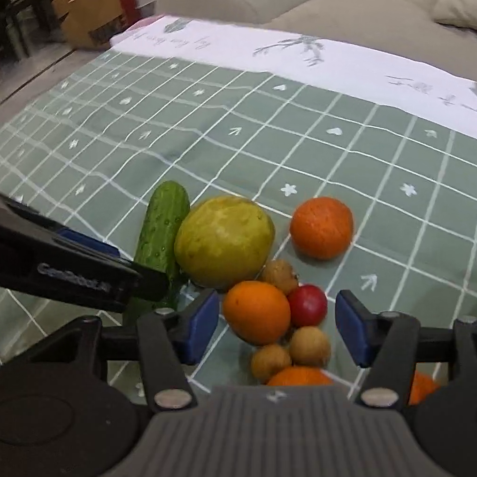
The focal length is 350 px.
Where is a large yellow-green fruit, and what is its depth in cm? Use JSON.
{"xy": [224, 239], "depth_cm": 21.7}
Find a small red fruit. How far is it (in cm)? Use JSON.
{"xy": [307, 300], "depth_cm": 22.3}
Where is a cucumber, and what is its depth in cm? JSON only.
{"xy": [169, 201], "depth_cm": 27.1}
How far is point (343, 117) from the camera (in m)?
0.380
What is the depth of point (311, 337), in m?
0.206
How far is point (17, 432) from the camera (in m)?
0.038
